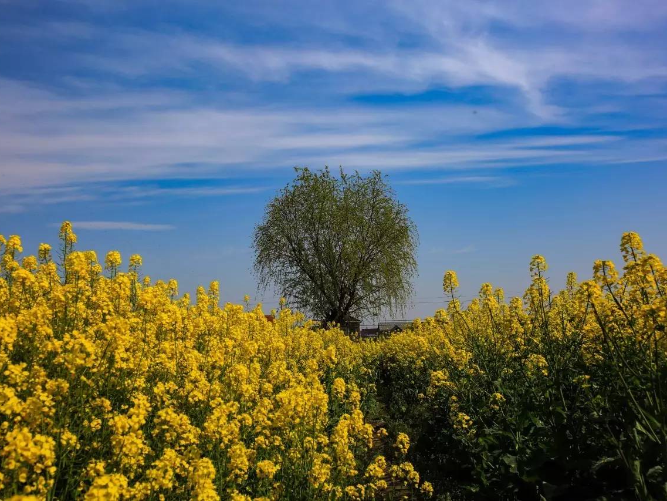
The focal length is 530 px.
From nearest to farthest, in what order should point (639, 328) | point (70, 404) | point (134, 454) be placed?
1. point (134, 454)
2. point (70, 404)
3. point (639, 328)

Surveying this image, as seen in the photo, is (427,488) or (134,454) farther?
(427,488)

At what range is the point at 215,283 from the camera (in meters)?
10.2

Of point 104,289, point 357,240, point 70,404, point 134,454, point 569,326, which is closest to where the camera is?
point 134,454

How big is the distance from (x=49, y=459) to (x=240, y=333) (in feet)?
16.4

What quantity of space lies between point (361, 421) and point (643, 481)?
2.37 metres

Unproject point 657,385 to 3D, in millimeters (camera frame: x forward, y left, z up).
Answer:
(4218, -2546, -1057)

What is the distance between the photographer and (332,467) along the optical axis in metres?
5.09

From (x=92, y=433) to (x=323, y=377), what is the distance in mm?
7552

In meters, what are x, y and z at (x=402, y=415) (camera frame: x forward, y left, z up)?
(10.37, -1.33, -3.20)

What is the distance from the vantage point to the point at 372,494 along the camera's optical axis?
5362 mm

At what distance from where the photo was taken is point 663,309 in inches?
155

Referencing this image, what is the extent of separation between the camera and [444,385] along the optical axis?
25.0 feet

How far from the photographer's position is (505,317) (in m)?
7.96

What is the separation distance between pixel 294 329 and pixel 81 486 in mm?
10535

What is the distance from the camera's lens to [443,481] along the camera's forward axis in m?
6.60

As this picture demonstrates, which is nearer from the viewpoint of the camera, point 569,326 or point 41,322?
point 41,322

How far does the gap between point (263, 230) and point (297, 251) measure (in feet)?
8.17

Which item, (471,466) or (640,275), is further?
(471,466)

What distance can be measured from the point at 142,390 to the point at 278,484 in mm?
1887

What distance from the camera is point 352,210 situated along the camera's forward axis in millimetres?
31619

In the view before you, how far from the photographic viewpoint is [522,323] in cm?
819

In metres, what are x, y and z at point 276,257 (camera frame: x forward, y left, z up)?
(31.55, 3.37, -0.42)
